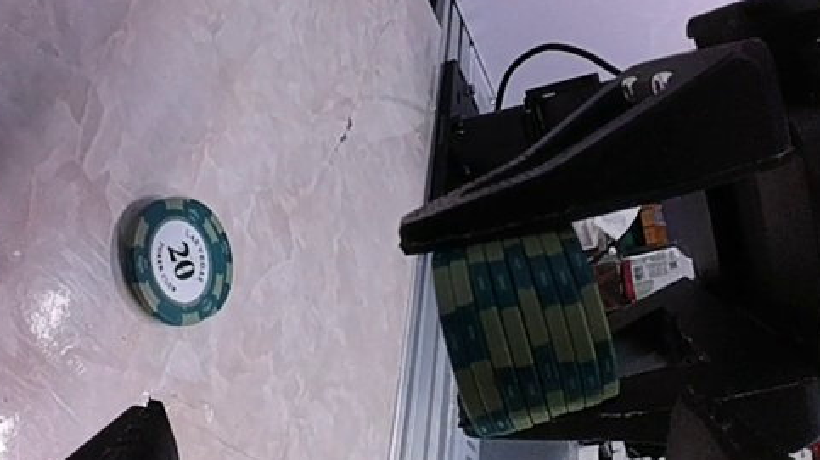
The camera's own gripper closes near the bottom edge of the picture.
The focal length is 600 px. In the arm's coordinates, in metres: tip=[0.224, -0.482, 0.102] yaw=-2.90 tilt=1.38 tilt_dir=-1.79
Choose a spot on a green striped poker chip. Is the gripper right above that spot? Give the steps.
Green striped poker chip: pixel (177, 267)
Spot straight below the gripper: (80, 434)
Gap right in the image ~ 0.021 m
Gap up in the image ~ 0.056 m
Image right, in the arm's axes = (cos(yaw), sin(yaw)) = (cos(-2.90), sin(-2.90)) = (-0.971, -0.239)
Image up, in the arm's axes = (-sin(yaw), cos(yaw)) = (0.239, -0.971)
Move = gap right * image right + gap up * image up = 0.021 * (-0.971, -0.239) + 0.056 * (0.239, -0.971) = (-0.007, -0.059) m
Goal = tip + move = (0.224, -0.482) + (-0.007, -0.059) = (0.217, -0.541) m
Distance to move = sqrt((-0.007)**2 + (-0.059)**2) = 0.059 m
Lined up (within 0.02 m)? 0.059 >= 0.02, so no
